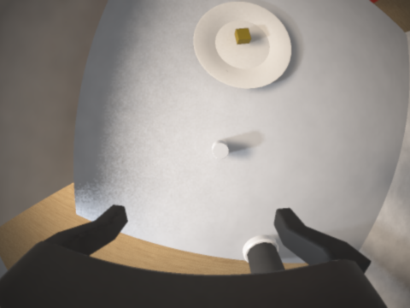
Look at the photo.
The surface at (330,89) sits 324 millimeters from the camera.
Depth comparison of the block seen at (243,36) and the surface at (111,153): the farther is the surface at (111,153).
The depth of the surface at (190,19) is 309 millimeters.
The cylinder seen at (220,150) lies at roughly 323 millimeters from the camera.
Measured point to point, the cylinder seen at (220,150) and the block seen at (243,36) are 219 millimeters apart.
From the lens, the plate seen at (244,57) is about 319 millimeters away.
